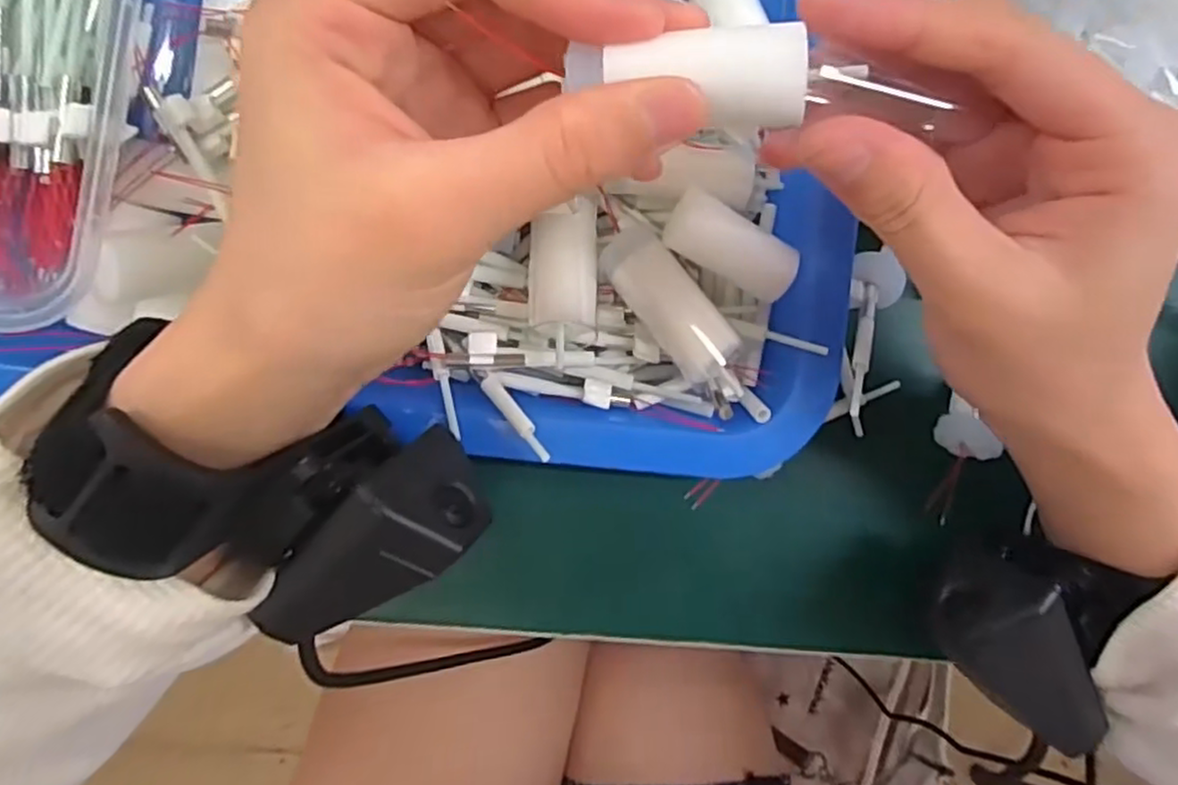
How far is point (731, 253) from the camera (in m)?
0.218
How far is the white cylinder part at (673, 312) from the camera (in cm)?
21.3
